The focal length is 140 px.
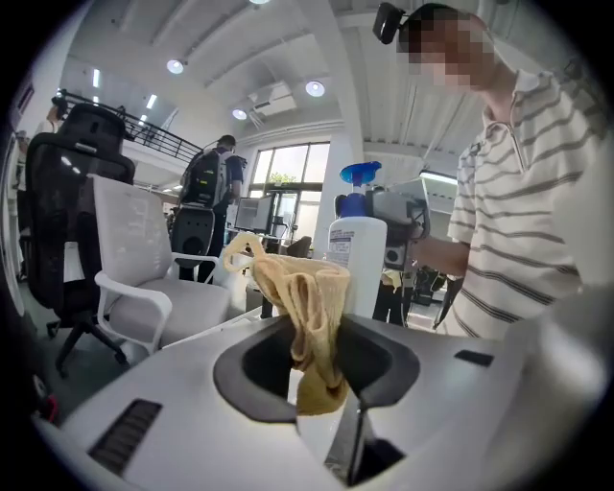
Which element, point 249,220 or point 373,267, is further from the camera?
point 249,220

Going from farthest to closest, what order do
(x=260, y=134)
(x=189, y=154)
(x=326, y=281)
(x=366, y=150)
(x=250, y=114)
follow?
(x=260, y=134)
(x=250, y=114)
(x=189, y=154)
(x=366, y=150)
(x=326, y=281)

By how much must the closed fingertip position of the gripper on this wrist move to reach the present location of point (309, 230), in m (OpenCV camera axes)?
(-0.013, -0.501, 4.671)

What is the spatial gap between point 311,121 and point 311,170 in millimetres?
1694

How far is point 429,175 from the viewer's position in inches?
76.21

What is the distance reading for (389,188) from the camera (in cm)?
21.1

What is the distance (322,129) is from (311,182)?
191.0 cm

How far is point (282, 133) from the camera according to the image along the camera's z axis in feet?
15.35

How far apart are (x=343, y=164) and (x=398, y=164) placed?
1.82m

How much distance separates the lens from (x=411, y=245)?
187mm

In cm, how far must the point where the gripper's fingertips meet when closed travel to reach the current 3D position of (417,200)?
19.8

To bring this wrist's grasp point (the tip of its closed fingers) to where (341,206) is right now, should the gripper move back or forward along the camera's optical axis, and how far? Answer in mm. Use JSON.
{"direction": "forward", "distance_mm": 27}

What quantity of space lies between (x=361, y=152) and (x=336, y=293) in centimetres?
261.7

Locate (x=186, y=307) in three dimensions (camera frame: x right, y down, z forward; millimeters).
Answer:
(-482, 249, 442)

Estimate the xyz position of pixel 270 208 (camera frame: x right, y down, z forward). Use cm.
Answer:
(-41.9, -37.8, 148.9)

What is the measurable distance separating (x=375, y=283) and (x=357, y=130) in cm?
221.2

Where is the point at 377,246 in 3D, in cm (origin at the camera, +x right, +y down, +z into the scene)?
(5.1, 0.2, 10.4)

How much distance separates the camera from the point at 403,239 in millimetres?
184

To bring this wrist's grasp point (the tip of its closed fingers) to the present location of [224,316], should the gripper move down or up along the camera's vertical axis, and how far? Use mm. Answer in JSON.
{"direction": "down", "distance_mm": 263}

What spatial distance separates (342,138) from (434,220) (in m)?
3.69

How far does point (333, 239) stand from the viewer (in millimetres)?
124

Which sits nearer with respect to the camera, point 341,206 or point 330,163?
point 341,206

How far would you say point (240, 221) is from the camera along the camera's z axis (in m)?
1.90

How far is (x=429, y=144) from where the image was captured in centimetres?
166.2

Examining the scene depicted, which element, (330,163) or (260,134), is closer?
(330,163)

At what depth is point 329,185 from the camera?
4.12 meters

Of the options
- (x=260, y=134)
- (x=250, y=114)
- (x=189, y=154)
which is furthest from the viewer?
(x=260, y=134)
